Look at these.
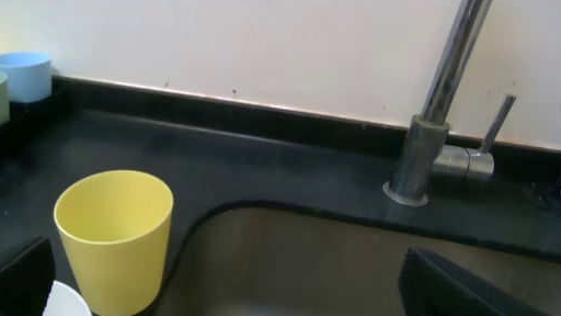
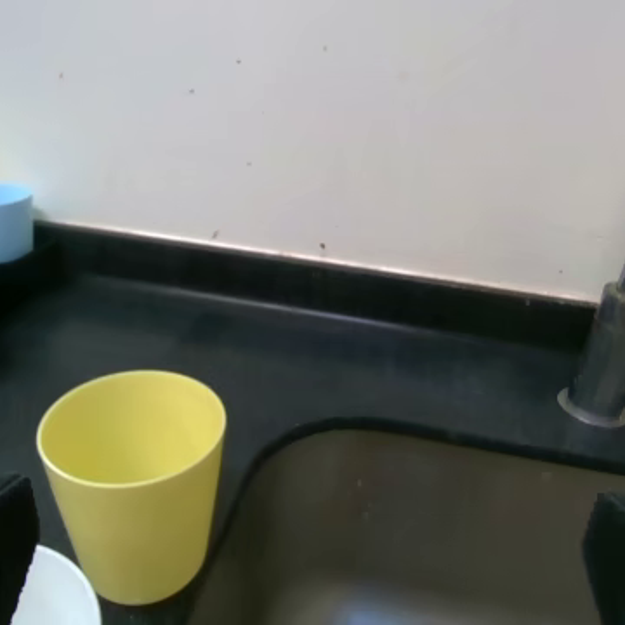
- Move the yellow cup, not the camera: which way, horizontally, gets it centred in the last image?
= right
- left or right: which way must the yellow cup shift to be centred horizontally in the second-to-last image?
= right
